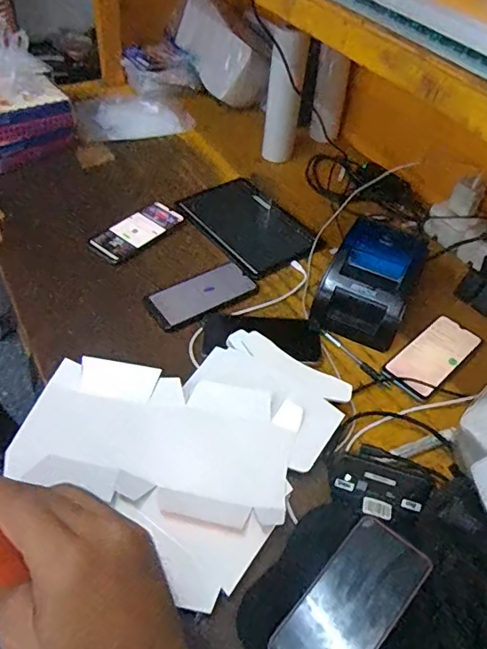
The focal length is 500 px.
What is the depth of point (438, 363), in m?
0.713
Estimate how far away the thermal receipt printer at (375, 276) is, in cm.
73.2
